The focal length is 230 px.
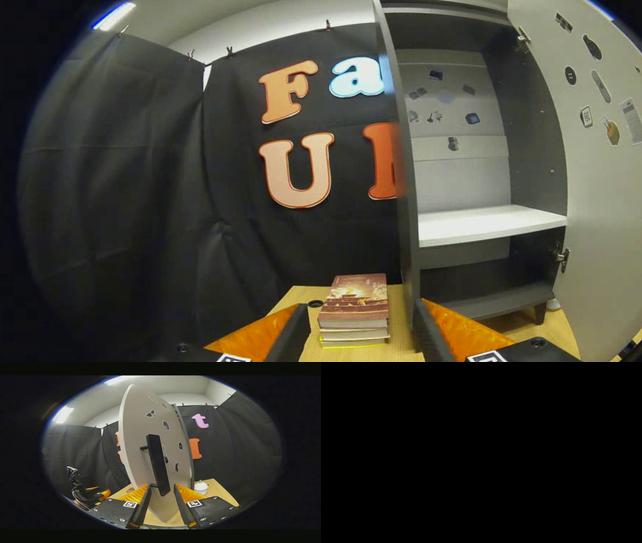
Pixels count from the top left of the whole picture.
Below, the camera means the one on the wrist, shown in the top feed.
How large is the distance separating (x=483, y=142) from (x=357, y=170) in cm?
45.2

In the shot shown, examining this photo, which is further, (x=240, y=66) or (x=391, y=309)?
(x=240, y=66)

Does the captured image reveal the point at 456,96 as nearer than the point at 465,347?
No

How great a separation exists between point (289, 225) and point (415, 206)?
67.1 centimetres

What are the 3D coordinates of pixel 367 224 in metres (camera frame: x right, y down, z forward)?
(0.170, 0.182, 0.833)

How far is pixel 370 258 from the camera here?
83.2cm

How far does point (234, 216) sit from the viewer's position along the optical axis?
0.968 meters

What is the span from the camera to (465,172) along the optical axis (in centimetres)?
59.3

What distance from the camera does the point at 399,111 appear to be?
0.352m

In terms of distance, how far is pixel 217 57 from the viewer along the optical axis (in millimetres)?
1011

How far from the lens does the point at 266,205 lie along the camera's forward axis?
968mm

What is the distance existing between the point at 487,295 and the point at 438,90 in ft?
2.241

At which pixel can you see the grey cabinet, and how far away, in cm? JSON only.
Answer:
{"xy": [402, 156], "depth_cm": 37.6}

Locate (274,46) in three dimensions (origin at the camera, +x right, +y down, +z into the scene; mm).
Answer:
(-266, -754, 958)

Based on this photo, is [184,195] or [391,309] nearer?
[391,309]

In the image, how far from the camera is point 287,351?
0.088 metres

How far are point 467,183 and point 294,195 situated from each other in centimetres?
63.4

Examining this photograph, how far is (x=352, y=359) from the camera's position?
15.50 inches
